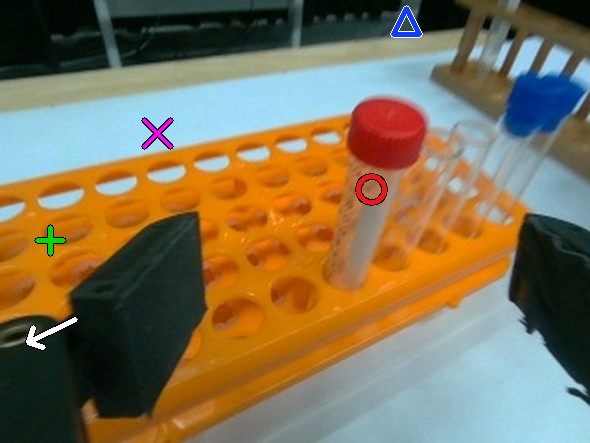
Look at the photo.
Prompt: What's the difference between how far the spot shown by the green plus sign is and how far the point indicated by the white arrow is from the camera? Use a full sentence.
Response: How much farther the spot shown by the green plus sign is than the point indicated by the white arrow from the camera: 10.6 cm.

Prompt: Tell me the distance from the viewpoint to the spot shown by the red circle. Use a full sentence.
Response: Relative to the camera, the spot shown by the red circle sits at a depth of 11.5 cm.

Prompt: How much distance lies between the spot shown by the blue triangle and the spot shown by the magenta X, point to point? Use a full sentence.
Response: The 3D distance between the spot shown by the blue triangle and the spot shown by the magenta X comes to 260.7 cm.

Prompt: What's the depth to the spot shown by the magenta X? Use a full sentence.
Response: The depth of the spot shown by the magenta X is 30.4 cm.

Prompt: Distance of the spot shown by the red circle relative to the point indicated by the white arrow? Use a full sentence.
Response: The direct distance between the point indicated by the white arrow and the spot shown by the red circle works out to 8.6 cm.

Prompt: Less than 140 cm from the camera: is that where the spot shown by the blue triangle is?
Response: No

